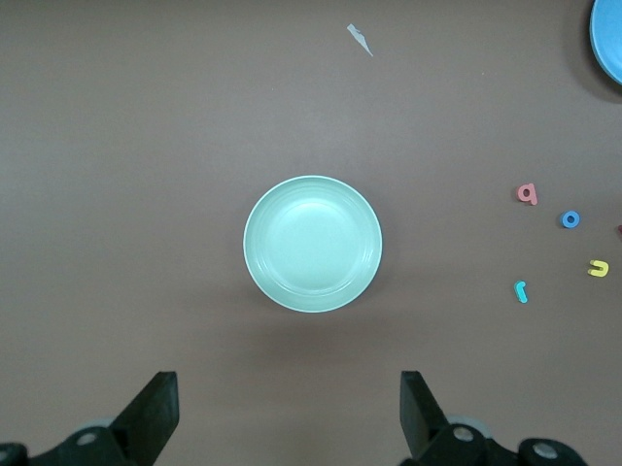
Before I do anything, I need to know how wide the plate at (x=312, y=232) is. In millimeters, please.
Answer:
195 mm
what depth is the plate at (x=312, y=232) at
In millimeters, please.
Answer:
553 mm
